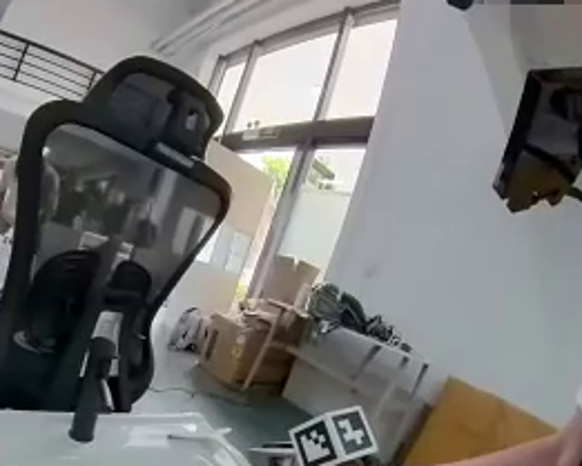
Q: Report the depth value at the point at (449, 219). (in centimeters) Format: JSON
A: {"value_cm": 269}
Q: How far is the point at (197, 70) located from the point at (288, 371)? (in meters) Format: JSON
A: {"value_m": 5.26}
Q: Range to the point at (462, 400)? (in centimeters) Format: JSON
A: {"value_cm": 209}
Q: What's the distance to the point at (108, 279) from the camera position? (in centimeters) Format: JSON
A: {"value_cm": 68}
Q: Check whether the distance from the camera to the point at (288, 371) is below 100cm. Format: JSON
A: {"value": false}
